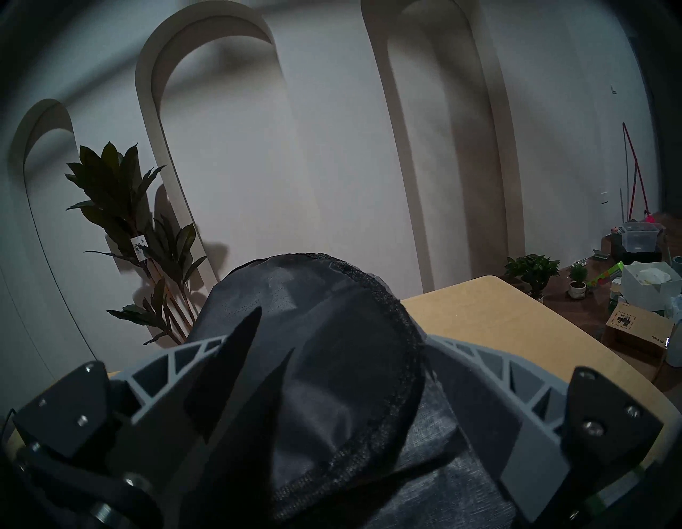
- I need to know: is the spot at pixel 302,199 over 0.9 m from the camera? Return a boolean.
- True
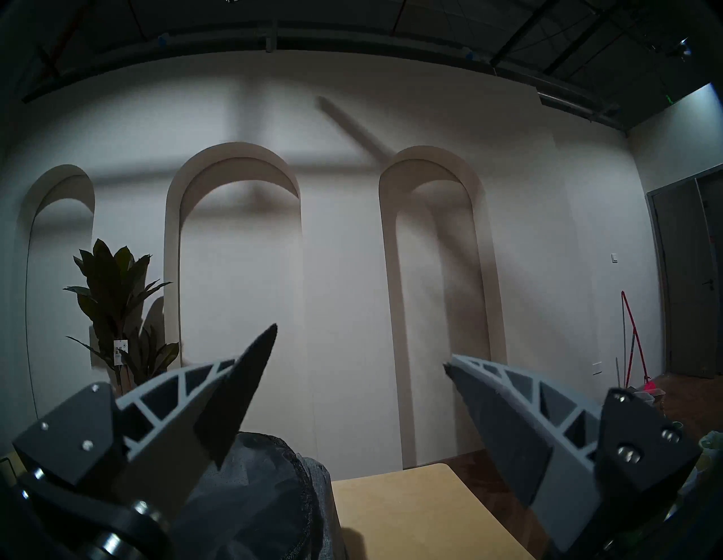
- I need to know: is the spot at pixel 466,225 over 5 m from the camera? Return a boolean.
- False
